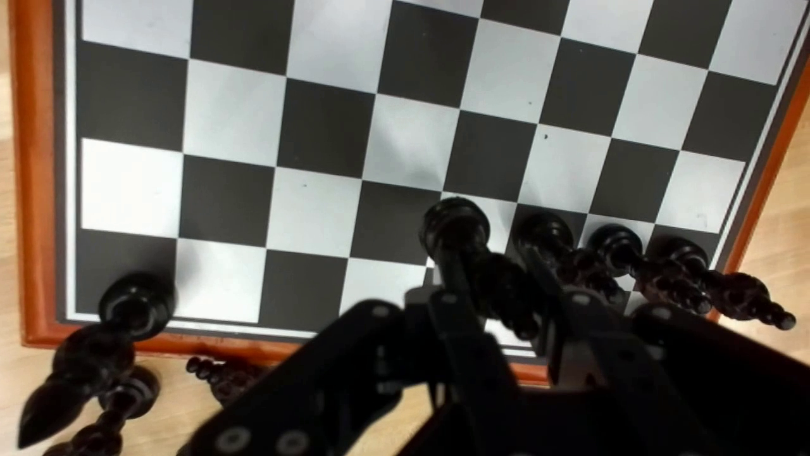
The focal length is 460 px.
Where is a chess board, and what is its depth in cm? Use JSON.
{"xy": [271, 124], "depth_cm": 20.6}
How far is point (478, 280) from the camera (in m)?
0.153
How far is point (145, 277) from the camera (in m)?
0.218
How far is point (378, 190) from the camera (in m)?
0.222
